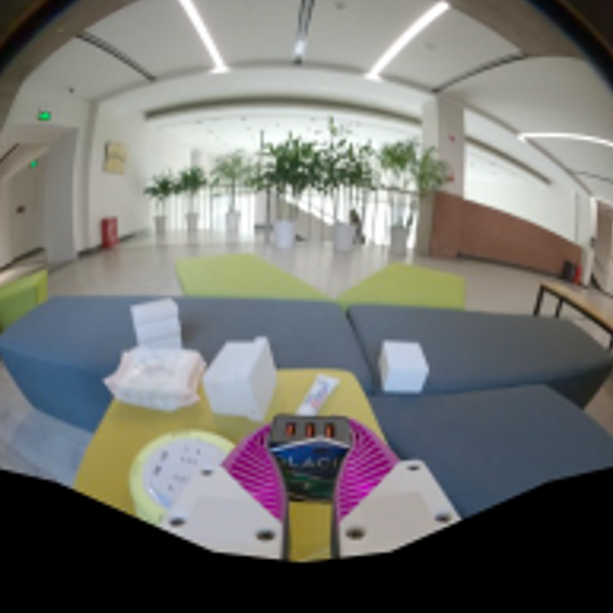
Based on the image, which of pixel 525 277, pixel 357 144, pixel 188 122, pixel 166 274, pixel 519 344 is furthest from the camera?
pixel 188 122

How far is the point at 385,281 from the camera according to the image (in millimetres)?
1240

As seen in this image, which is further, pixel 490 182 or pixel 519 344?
pixel 490 182

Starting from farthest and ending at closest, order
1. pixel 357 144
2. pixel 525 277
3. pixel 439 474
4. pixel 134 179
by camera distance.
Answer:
pixel 134 179
pixel 525 277
pixel 357 144
pixel 439 474

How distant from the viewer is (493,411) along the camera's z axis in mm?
429

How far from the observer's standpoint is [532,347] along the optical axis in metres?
0.661

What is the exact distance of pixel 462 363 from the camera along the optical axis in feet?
1.941

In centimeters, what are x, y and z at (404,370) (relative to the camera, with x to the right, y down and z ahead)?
(18.5, 11.8, 49.1)

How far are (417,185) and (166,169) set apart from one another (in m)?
6.130

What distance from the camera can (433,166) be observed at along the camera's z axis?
364.4 centimetres

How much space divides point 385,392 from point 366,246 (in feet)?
14.285

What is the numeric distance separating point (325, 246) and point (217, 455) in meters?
4.179

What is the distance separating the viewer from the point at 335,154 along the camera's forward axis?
359.9cm

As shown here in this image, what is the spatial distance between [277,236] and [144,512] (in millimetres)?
3829

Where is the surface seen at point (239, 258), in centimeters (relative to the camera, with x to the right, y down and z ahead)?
(-36.0, -25.9, 146.2)

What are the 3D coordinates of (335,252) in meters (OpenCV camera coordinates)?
(0.407, -0.769, 3.892)

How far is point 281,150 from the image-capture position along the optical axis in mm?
3474

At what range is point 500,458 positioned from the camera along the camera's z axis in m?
0.315

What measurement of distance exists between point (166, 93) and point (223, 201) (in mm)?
2956

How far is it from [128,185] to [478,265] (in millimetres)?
7165

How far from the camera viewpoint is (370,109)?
4.995 meters

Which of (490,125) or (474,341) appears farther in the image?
(490,125)

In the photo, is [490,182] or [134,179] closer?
[134,179]
